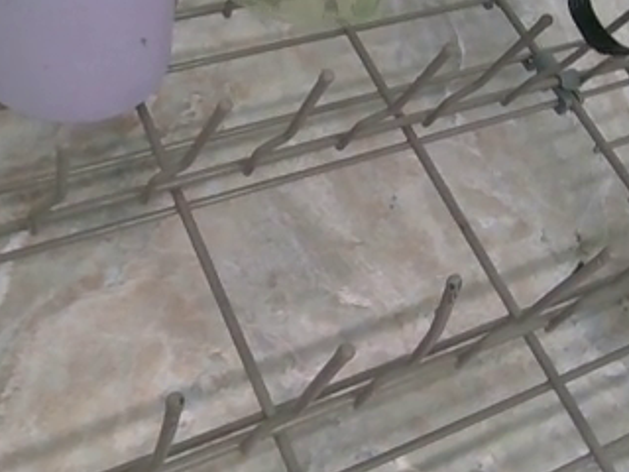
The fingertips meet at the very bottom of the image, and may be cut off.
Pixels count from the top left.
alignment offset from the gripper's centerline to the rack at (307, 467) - right 0.017 metres / down 0.153 metres
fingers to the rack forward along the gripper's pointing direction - 0.145 metres
